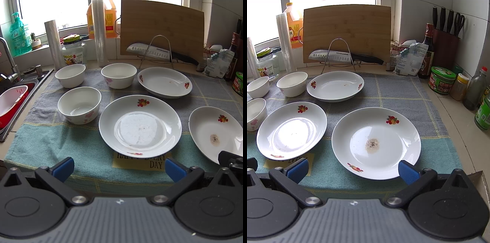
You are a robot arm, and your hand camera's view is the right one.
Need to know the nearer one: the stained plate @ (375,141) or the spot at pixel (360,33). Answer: the stained plate @ (375,141)
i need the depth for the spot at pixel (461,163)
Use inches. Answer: 10.7in
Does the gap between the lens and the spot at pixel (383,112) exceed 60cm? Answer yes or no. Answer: no
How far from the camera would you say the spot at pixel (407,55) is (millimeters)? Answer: 501mm
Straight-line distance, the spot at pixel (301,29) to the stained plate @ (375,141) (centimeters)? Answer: 58.1cm
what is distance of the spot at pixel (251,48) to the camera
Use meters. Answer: 0.413m
